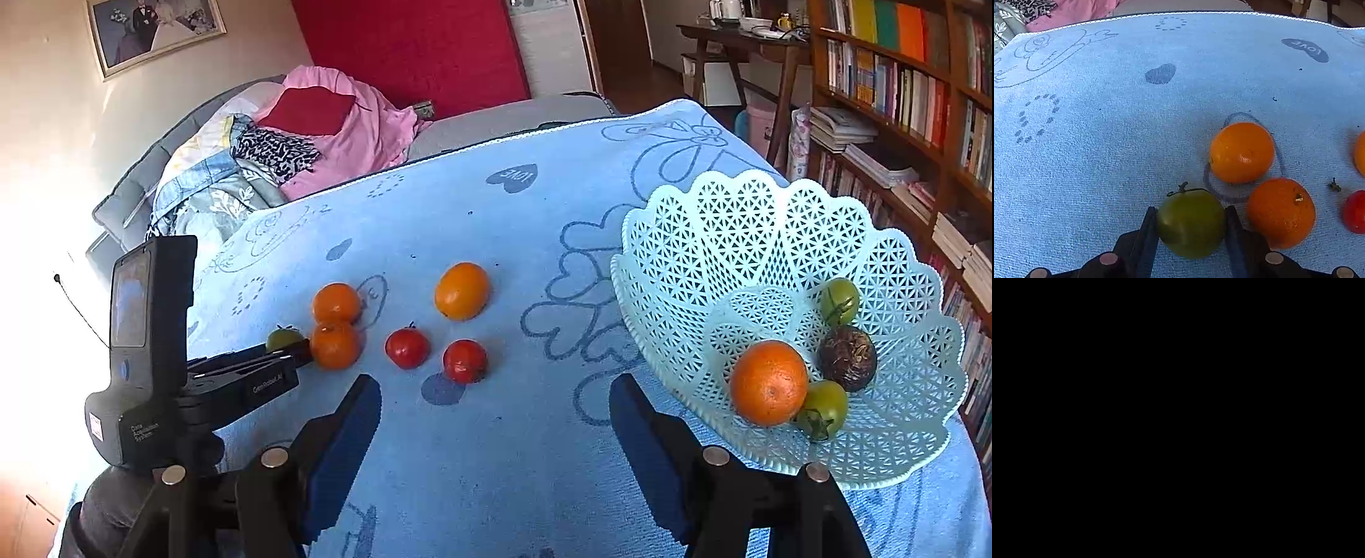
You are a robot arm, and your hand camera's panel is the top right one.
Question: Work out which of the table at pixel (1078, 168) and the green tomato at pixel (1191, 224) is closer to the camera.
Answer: Pretty sure it's the green tomato.

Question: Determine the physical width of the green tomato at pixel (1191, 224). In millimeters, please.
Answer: Somewhere near 34 mm.

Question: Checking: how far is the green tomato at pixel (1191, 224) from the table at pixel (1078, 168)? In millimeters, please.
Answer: It comes to 97 mm.

